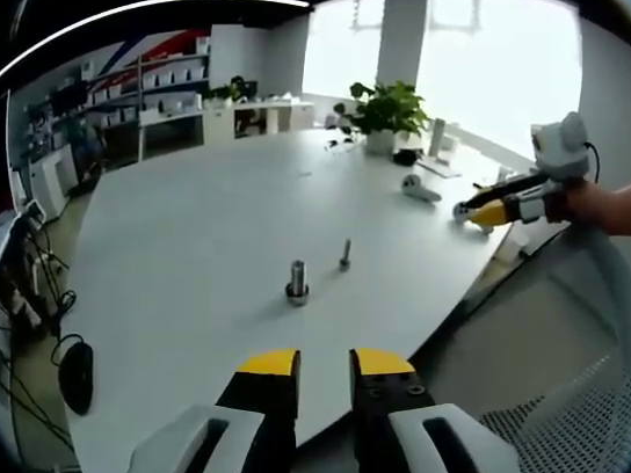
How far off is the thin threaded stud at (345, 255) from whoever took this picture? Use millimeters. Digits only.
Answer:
414
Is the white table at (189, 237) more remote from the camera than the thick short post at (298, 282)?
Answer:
Yes.
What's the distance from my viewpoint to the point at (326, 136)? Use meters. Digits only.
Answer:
1.280
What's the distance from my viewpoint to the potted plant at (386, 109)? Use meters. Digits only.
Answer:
0.900
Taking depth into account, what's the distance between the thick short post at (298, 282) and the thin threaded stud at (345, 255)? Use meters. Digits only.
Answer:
0.115
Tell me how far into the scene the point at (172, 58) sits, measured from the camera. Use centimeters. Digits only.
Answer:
342.2
